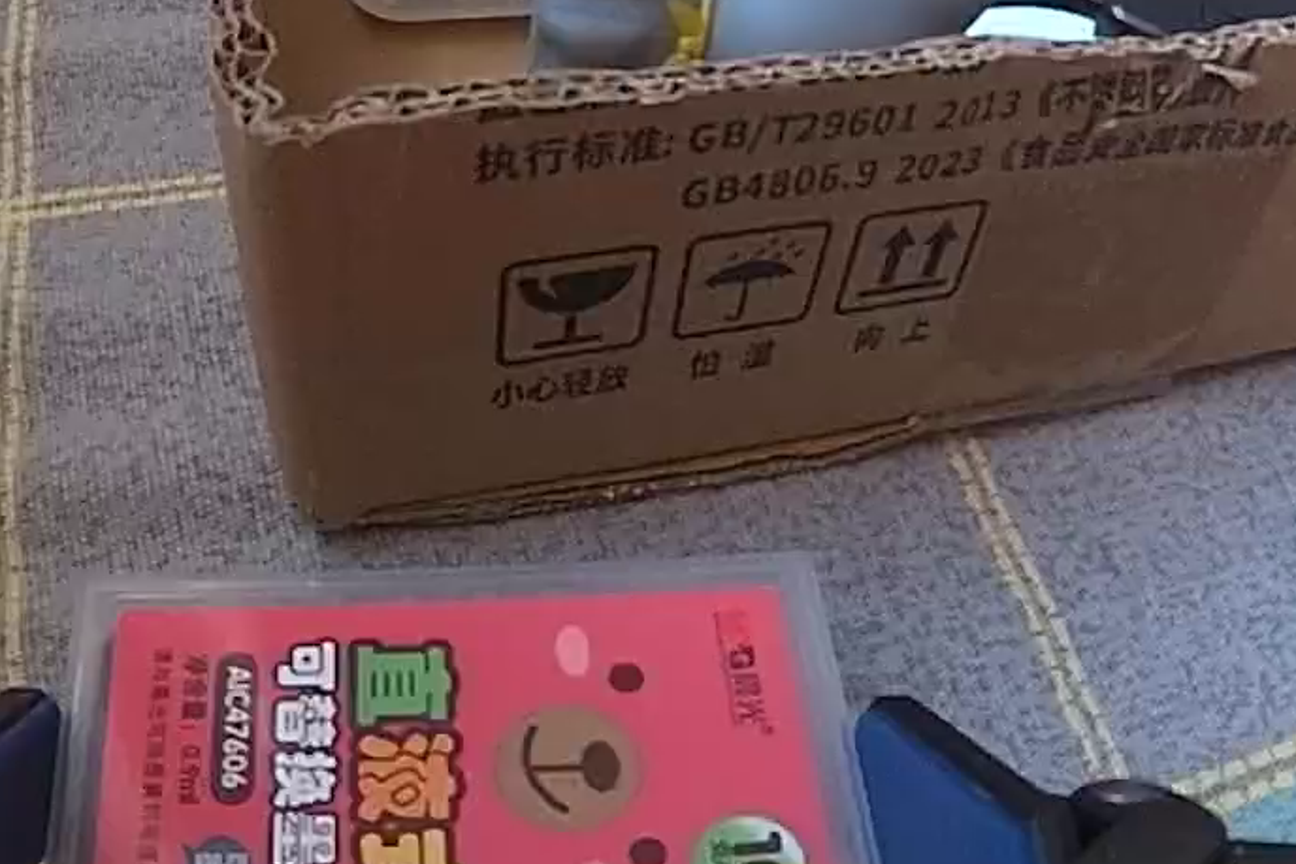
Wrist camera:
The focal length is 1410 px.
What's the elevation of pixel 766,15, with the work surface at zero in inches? 2.2 inches
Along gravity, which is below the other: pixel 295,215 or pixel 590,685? pixel 590,685
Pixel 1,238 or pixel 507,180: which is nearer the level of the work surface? pixel 1,238
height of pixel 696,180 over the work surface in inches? 2.5 inches
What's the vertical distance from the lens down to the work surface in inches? 6.7 inches
